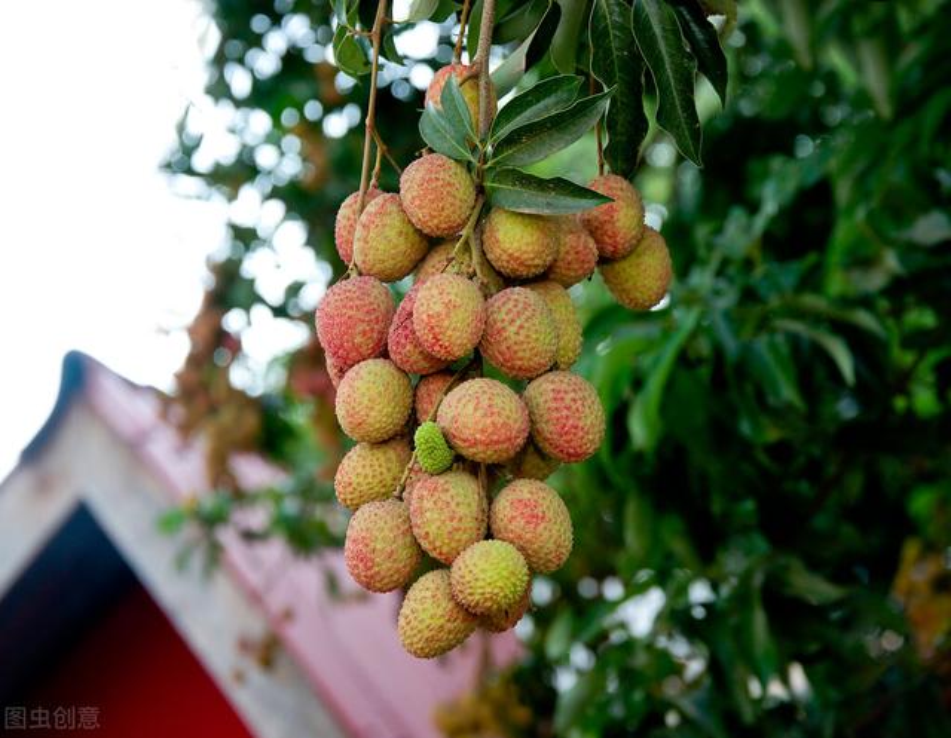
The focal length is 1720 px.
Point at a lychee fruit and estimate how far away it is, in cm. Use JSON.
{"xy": [381, 547], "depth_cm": 63.7}
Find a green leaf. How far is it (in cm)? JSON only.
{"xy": [538, 193], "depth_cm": 65.1}
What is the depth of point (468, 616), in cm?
63.2
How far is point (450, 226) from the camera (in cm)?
66.4
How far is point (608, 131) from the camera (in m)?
0.716
